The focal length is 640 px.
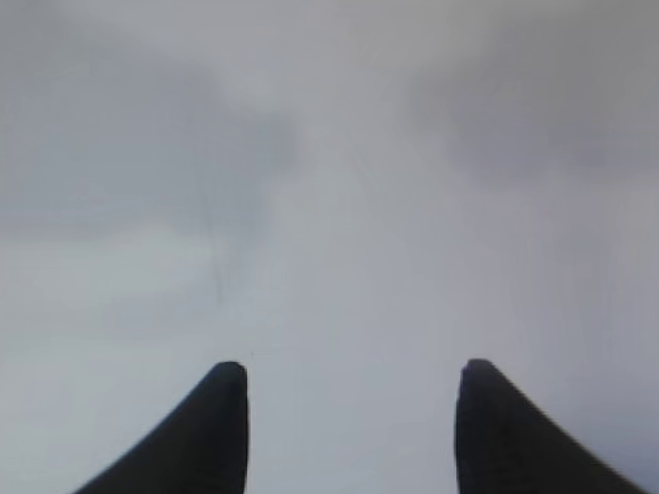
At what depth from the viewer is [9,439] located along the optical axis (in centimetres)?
26.1

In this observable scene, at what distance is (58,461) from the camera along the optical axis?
0.263 metres

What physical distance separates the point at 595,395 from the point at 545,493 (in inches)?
8.74

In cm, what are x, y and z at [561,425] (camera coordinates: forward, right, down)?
(27.8, 10.0, 7.7)

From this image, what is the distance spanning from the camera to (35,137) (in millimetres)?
248

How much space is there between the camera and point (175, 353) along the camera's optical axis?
262 millimetres

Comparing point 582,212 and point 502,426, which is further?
point 582,212

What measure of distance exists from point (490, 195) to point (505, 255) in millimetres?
26

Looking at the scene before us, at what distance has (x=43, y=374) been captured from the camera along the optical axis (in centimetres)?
25.9

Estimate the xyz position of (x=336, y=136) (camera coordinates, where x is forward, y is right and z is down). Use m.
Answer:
(0.256, 0.003, -0.044)

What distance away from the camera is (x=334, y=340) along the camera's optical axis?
266mm

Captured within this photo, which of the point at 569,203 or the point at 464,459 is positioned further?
the point at 569,203

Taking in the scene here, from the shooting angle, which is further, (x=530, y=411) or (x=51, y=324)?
(x=51, y=324)

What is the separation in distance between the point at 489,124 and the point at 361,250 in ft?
0.239

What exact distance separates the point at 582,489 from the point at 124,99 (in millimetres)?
220

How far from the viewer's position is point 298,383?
0.267 m

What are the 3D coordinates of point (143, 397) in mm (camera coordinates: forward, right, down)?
(263, -75, 61)

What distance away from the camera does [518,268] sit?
10.55 inches

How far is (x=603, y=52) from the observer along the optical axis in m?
0.260

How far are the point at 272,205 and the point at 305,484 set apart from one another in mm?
117

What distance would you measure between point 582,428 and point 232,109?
199 mm
